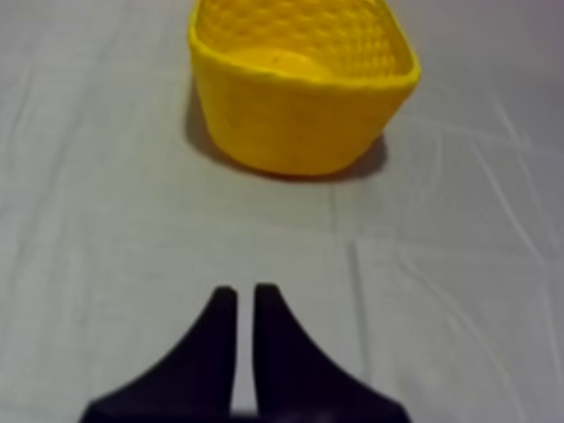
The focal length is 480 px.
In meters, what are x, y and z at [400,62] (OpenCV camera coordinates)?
(0.099, -0.123, 0.374)

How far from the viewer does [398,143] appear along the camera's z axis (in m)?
0.445

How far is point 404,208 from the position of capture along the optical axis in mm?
390

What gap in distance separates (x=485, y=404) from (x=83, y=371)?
0.261 m

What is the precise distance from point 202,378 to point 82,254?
249 millimetres

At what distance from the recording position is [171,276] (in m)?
0.302

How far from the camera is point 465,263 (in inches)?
14.41

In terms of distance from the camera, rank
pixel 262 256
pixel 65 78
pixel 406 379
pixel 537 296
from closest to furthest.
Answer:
pixel 406 379, pixel 262 256, pixel 537 296, pixel 65 78

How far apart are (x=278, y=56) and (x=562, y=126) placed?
398 millimetres

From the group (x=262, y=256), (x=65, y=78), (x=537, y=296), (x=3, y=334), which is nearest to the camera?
(x=3, y=334)

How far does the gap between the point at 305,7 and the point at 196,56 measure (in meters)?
0.207

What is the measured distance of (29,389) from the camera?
0.759ft

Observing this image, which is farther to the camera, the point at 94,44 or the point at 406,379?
the point at 94,44

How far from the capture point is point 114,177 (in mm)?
345

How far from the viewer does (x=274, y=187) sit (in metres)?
0.373

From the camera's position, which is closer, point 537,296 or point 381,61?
point 537,296

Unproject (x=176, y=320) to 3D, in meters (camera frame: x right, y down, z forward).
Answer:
(-0.065, 0.068, 0.284)

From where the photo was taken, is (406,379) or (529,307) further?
(529,307)

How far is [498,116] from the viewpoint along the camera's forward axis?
1.735ft

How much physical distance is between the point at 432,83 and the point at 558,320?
0.316 m

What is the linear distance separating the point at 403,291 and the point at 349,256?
0.156 ft

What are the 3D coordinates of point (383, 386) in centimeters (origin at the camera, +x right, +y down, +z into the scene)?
(6.5, 11.1, 28.3)

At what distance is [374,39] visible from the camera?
0.427 meters
